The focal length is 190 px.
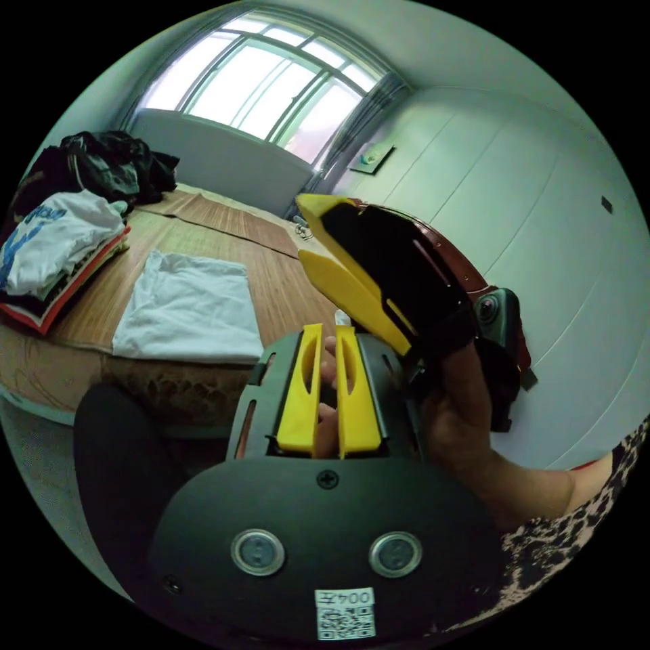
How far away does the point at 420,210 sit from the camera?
127.6cm

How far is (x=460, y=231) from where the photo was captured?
1.030m

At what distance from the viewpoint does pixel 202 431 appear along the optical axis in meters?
0.345

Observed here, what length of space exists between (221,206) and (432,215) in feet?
5.242

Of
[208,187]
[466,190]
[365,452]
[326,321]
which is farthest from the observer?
[208,187]

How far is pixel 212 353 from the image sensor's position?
326mm

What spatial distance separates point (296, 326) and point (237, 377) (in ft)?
0.861

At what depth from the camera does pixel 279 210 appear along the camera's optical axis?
2.264 meters

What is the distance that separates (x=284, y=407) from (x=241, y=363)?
1.109 ft

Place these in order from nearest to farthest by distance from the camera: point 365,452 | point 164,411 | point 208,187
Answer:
1. point 365,452
2. point 164,411
3. point 208,187

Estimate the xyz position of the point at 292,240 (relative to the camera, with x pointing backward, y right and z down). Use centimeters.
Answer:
(-133.0, -27.1, -68.6)

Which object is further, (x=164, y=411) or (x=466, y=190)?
(x=466, y=190)

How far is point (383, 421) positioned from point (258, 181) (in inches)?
109.57

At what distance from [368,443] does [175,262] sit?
62.6 centimetres

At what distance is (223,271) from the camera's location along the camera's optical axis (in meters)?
0.538

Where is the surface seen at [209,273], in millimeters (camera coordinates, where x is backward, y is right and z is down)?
(-495, -356, -172)

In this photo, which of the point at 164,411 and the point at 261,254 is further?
the point at 261,254

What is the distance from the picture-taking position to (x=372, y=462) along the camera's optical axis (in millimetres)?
50

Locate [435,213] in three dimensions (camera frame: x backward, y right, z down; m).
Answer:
(-1.174, 0.835, -0.910)

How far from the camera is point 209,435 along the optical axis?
363 mm

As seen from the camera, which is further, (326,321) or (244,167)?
(244,167)

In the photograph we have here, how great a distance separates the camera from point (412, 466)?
0.157 ft

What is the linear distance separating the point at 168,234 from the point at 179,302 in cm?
44.1
